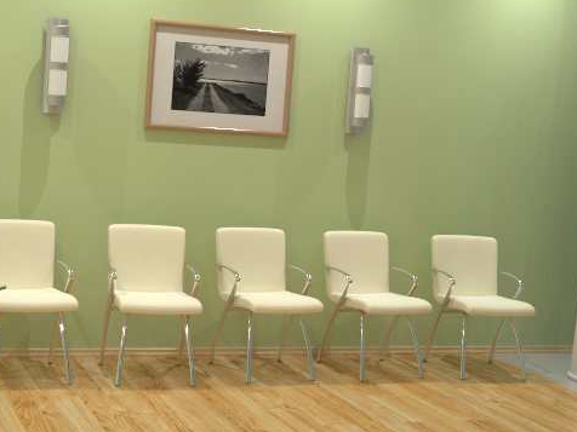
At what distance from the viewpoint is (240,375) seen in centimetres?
668

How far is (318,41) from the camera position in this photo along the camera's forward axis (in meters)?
7.22

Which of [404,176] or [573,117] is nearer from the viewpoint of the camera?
[404,176]

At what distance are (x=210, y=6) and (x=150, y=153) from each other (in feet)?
3.35

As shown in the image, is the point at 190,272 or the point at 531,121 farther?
the point at 531,121

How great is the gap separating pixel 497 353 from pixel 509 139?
5.15ft

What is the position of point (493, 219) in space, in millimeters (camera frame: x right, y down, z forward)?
(1479, 25, 7918)

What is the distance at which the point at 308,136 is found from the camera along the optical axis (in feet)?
23.8

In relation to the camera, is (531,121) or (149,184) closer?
(149,184)

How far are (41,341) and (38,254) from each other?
0.62 m

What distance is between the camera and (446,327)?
7866mm

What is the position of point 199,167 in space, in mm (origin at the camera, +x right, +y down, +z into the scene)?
(-582, -316, 6985)

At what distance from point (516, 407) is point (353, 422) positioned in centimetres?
120

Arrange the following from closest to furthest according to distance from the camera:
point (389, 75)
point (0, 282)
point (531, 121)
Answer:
point (0, 282), point (389, 75), point (531, 121)

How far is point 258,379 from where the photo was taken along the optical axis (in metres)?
6.62

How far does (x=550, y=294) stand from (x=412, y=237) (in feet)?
4.18

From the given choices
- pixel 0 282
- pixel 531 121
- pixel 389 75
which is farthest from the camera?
pixel 531 121

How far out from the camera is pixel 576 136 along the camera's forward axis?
812cm

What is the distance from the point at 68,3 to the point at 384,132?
2352mm

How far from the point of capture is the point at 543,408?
21.5 feet

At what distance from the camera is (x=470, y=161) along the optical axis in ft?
25.6

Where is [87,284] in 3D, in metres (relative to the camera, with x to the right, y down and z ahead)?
(-1.28, 0.44, 6.78)

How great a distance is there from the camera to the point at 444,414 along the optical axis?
620cm
